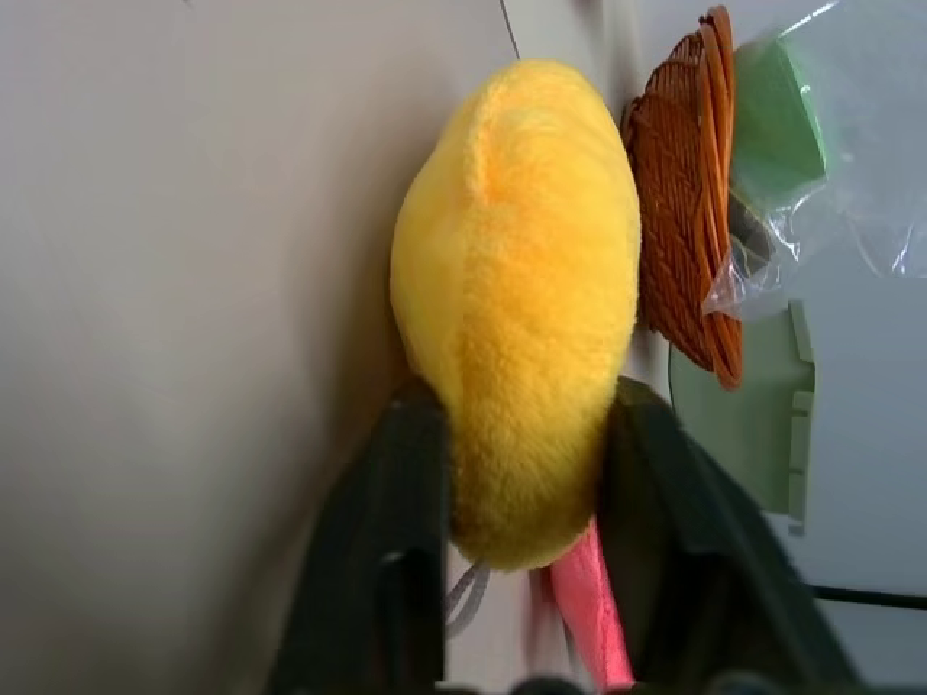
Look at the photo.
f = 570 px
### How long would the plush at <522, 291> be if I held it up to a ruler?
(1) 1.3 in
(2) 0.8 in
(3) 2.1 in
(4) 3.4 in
4

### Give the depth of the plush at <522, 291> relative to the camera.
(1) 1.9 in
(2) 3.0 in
2

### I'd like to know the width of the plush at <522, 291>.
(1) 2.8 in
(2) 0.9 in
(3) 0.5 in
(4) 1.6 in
4

